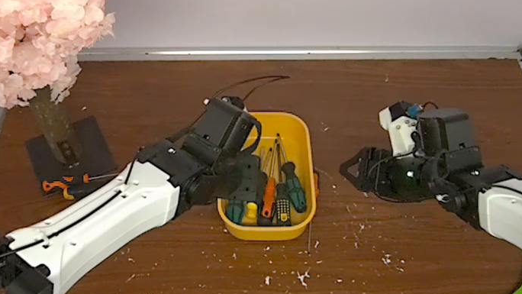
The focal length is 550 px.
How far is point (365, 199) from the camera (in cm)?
100.5
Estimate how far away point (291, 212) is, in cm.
96.8
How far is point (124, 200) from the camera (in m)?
0.552
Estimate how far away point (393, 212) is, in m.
0.982
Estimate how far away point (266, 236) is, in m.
0.947
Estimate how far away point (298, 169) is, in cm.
103.3
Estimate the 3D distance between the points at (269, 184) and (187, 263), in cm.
19.9
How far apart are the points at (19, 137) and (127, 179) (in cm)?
61.9
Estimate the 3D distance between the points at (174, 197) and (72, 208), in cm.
10.9
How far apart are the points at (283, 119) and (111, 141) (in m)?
0.341
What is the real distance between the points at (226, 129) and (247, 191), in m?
0.148
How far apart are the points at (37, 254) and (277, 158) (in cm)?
62.8
